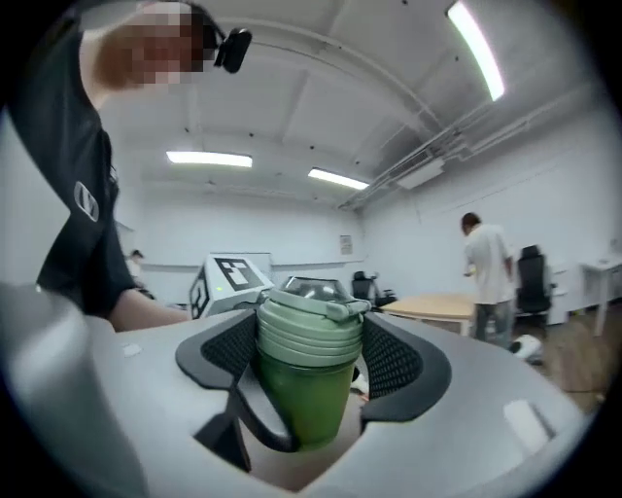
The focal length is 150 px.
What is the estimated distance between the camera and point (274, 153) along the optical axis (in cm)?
249.2

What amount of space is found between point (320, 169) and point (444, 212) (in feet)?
8.611

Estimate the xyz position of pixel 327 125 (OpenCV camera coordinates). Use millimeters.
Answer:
(284, -1926, 2034)

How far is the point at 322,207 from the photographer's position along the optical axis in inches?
163.63

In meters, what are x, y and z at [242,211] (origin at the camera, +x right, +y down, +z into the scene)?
(-1.576, -0.737, 3.225)

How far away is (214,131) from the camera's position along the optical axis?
1.804 m

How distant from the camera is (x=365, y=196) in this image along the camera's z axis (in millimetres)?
3577

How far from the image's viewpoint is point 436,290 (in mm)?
2427

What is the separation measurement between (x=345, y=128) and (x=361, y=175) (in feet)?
4.597

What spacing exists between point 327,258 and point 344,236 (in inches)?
35.32

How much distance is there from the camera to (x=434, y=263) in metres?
2.520

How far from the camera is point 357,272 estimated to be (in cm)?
329.2

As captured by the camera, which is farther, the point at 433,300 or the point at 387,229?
the point at 387,229

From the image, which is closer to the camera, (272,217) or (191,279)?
(191,279)

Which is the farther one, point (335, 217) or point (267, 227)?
point (335, 217)

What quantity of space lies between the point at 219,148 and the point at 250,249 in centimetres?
213.7

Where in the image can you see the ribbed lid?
(309, 325)

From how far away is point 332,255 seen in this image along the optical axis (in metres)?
4.003
